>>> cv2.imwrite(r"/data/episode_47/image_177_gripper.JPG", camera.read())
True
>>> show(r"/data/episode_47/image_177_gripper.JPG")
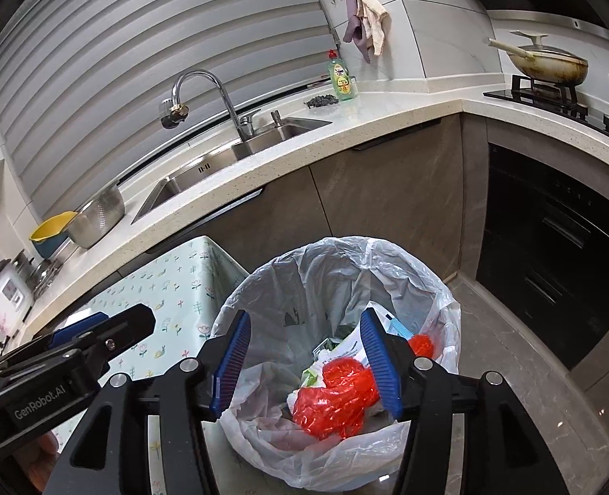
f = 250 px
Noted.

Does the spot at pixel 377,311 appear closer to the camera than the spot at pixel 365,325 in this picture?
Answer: nope
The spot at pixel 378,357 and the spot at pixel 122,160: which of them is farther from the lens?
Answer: the spot at pixel 122,160
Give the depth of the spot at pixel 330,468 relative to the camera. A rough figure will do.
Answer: Roughly 13 centimeters.
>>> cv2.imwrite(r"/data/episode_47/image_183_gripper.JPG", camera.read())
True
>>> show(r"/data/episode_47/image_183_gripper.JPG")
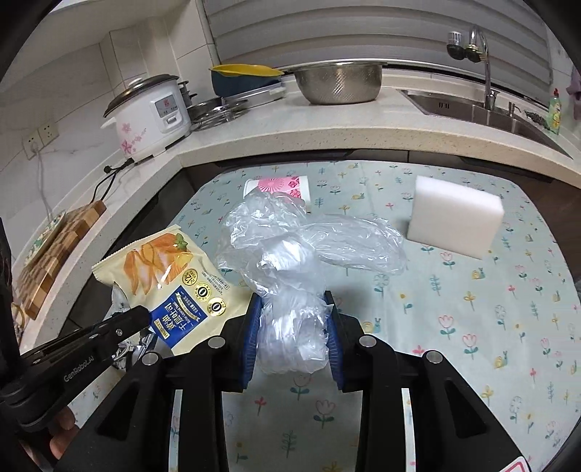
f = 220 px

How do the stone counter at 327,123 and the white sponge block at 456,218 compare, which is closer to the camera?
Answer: The white sponge block is the nearer one.
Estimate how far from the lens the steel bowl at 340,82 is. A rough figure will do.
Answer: About 42 centimeters.
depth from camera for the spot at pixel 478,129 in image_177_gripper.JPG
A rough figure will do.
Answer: The camera is 54 centimeters from the spot at pixel 478,129 in image_177_gripper.JPG.
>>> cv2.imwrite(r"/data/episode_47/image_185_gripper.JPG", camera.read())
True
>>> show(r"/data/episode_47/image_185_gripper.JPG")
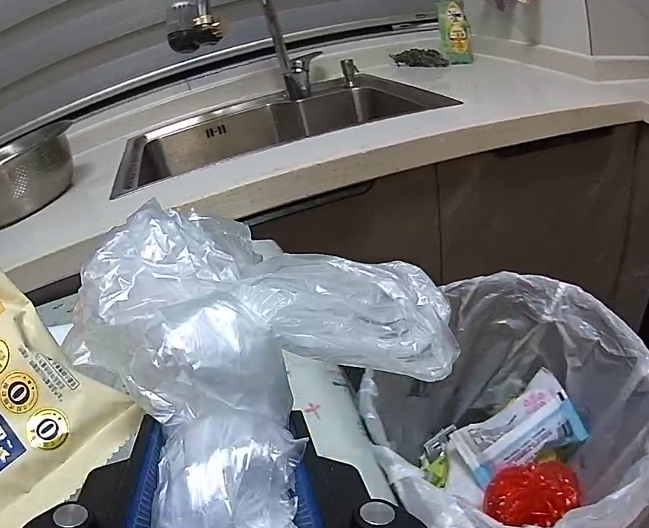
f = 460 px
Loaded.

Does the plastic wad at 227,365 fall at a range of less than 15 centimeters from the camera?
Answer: yep
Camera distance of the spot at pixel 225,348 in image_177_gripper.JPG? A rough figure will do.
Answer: Estimated at 9 centimeters.
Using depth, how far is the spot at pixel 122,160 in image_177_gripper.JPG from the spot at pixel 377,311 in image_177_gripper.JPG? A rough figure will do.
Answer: ~112 centimeters
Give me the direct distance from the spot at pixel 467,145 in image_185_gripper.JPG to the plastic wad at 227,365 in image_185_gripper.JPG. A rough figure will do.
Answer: Roughly 59 centimeters in a straight line.
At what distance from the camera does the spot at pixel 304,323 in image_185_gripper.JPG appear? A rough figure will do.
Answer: Around 11 centimeters.
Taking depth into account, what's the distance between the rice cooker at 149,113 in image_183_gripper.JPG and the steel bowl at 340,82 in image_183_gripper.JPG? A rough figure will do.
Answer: About 49 centimeters.
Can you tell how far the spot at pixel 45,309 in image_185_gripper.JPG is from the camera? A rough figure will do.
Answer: I'd estimate 51 centimeters.
